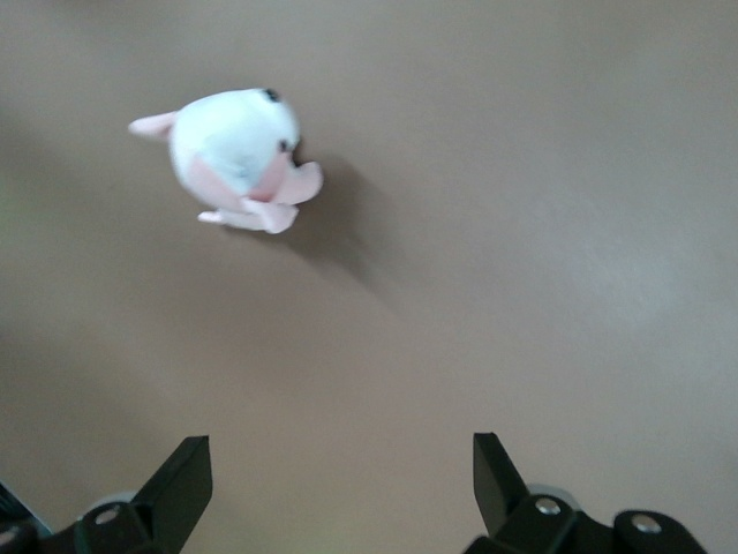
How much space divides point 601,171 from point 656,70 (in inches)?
4.03

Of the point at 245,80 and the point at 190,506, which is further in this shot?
the point at 245,80

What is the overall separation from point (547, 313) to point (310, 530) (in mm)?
422

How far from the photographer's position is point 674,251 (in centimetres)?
44.6

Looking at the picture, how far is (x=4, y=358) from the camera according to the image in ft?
2.16

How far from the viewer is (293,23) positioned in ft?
1.60

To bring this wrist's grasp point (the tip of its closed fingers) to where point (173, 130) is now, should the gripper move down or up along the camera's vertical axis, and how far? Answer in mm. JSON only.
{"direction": "up", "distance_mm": 185}

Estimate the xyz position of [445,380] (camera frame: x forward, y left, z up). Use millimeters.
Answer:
(520, -86, -118)

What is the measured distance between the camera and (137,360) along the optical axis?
1.996ft

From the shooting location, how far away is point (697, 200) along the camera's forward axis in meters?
0.43

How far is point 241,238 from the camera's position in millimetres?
545

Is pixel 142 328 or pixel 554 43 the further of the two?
pixel 142 328

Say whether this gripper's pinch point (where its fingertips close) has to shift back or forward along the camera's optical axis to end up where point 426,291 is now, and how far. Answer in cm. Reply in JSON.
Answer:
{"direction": "forward", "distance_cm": 34.4}

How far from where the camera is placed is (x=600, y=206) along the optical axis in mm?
454

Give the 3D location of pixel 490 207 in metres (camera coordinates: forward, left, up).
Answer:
(0.477, -0.127, 0.077)

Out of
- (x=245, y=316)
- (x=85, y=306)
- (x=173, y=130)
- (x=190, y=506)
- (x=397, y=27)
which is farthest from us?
(x=85, y=306)

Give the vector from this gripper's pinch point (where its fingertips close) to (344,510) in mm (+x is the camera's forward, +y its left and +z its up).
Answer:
(417, 25, -244)

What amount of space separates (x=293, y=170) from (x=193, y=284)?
0.21 m

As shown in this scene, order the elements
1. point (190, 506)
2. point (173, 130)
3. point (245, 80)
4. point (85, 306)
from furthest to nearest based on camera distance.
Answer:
point (85, 306) > point (245, 80) > point (173, 130) > point (190, 506)

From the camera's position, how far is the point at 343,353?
543 millimetres

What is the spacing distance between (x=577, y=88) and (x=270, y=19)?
336 mm

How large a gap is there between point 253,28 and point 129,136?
20.6cm

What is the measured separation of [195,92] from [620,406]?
1.975 ft

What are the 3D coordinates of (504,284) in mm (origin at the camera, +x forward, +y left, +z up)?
(488, -145, -6)

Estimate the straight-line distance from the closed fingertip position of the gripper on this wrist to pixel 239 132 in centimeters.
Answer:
28.3

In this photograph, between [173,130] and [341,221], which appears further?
[341,221]

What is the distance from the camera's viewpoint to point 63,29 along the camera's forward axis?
0.55 m
